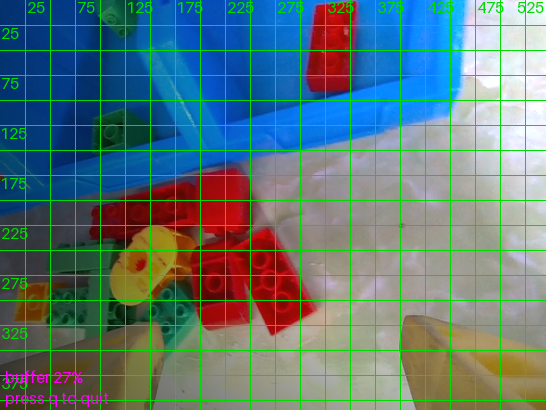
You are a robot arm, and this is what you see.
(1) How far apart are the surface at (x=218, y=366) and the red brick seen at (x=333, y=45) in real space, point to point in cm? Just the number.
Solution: 25.0
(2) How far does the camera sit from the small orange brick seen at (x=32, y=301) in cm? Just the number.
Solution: 28.0
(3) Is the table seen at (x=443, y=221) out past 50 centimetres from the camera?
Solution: no
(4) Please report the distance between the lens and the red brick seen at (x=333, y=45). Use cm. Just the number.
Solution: 24.7
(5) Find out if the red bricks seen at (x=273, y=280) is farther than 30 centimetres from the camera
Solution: no
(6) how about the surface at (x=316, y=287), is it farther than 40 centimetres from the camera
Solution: no
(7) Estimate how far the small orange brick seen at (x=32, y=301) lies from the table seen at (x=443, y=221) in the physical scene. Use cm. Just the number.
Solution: 33.1
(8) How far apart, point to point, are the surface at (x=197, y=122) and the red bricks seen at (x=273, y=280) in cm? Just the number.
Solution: 11.3
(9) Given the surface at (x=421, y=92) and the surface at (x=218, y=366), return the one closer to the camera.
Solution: surface at (x=421, y=92)
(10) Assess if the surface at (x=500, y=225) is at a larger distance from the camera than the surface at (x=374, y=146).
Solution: no
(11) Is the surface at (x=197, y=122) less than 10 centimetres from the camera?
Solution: no
